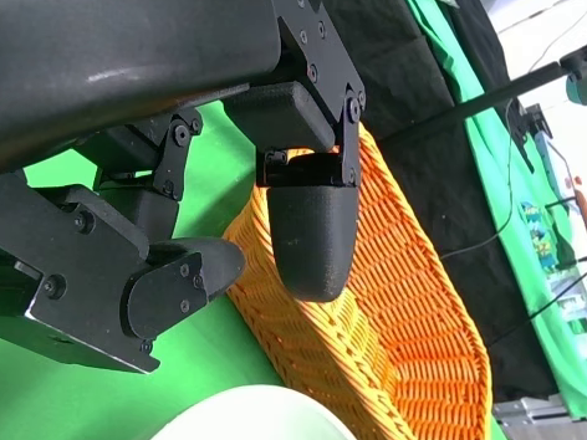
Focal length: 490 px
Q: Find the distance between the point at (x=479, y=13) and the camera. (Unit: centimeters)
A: 114.4 cm.
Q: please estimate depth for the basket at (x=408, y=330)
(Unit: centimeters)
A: 46.8 cm.
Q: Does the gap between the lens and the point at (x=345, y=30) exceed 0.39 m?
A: Yes.
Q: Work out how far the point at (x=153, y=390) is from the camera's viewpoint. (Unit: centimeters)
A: 27.0 cm.
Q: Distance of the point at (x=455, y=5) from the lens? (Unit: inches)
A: 34.1 in.
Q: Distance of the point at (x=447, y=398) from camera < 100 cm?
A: Yes.
